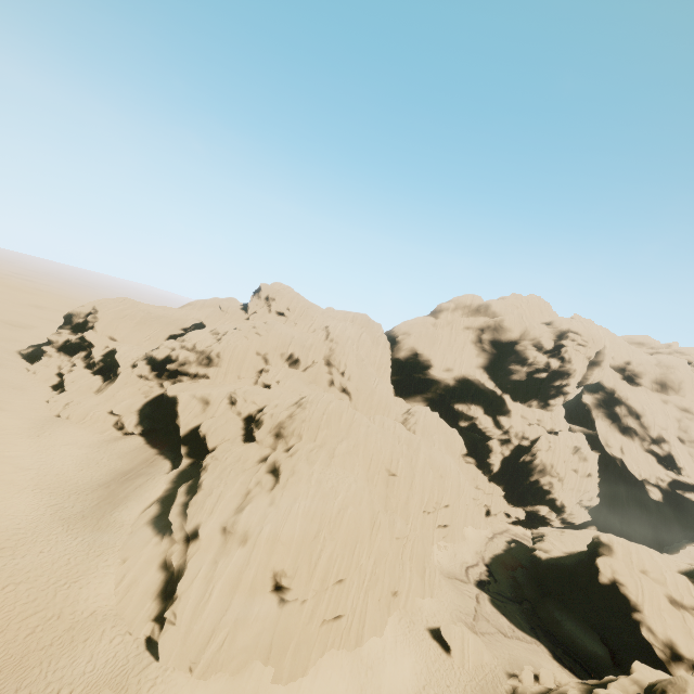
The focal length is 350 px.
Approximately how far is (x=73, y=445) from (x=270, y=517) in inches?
1061

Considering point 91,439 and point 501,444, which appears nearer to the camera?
point 91,439

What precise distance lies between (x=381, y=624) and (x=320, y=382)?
105 ft

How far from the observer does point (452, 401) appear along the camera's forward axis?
68.6 m

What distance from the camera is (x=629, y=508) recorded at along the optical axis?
206ft

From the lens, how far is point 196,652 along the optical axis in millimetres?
19500

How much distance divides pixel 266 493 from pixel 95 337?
168ft

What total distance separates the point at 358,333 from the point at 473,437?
30.4 m

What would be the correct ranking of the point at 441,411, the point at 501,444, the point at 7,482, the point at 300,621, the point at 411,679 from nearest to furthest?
the point at 300,621 < the point at 411,679 < the point at 7,482 < the point at 501,444 < the point at 441,411

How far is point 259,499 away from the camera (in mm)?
26375

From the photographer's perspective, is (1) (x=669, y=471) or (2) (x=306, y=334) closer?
(2) (x=306, y=334)

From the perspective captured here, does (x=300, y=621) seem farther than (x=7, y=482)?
No

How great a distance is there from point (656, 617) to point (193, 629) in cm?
3919

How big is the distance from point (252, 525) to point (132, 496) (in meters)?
13.2

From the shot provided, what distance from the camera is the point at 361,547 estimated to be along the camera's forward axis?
85.5 ft

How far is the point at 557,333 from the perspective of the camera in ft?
222

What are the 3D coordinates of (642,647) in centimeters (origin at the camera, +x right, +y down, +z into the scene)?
(2710, 2760, 3183)

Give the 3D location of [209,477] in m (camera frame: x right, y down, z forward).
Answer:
(-11.33, 10.79, 28.66)

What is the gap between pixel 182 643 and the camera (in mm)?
19547

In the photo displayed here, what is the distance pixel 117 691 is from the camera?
17.3 meters

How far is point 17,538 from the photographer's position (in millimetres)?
24031

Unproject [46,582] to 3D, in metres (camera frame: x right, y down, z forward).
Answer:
(-18.69, 14.65, 21.55)

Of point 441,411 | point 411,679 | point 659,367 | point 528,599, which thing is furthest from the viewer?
point 659,367
